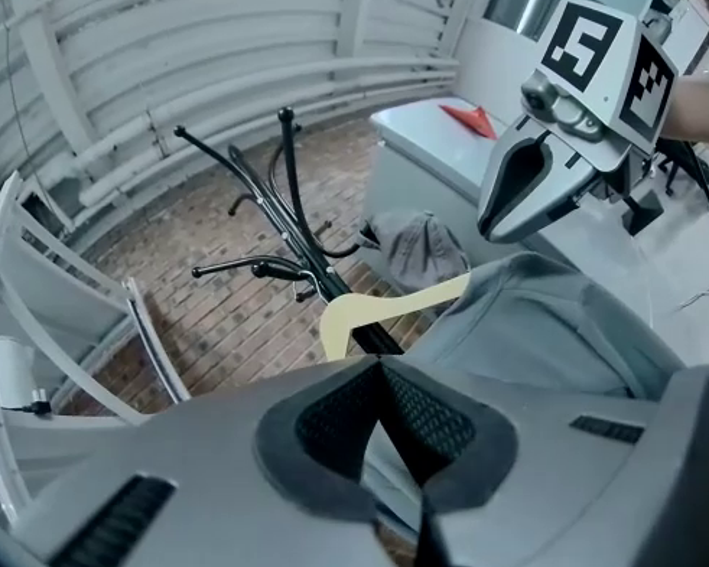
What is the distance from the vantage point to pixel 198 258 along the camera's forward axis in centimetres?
84.6

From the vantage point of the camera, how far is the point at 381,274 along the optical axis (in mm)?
900

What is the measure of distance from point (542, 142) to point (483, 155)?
13.46 inches

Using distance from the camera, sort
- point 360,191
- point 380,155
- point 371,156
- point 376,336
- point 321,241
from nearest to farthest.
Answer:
point 376,336 → point 380,155 → point 321,241 → point 360,191 → point 371,156

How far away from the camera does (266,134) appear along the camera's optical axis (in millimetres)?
1176

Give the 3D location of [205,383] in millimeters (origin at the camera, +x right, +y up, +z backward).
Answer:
(-521, -361, -681)

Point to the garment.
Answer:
[547, 316]

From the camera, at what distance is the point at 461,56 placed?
1767 millimetres

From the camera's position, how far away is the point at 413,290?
0.31m

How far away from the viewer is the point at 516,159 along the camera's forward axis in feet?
0.46

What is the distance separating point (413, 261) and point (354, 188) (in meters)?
0.94

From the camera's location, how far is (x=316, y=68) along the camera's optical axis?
0.96 meters

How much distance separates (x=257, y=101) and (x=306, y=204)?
0.71 m

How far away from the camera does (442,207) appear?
0.44 metres

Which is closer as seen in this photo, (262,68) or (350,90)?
(262,68)

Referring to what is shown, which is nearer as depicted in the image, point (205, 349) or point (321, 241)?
point (205, 349)

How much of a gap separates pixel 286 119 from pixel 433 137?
0.33 m

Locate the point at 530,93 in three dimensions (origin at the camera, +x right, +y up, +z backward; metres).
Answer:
(0.131, 0.139, -0.094)
